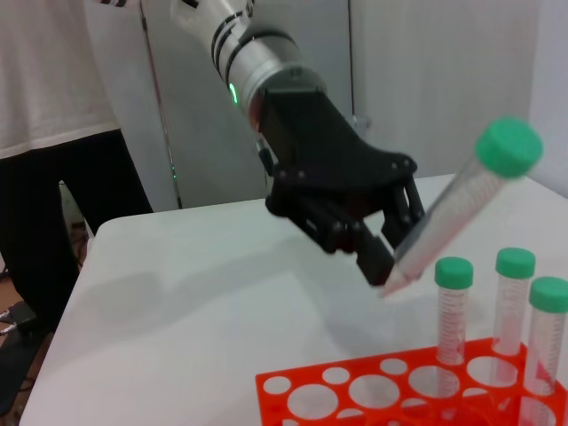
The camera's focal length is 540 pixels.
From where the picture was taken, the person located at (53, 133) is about 44.4 in away.
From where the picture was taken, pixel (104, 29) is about 64.1 in away.
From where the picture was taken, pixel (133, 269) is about 22.9 in away.
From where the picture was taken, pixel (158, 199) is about 73.4 in away.
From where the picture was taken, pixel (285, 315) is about 19.1 in away.
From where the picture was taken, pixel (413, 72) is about 48.5 in away.
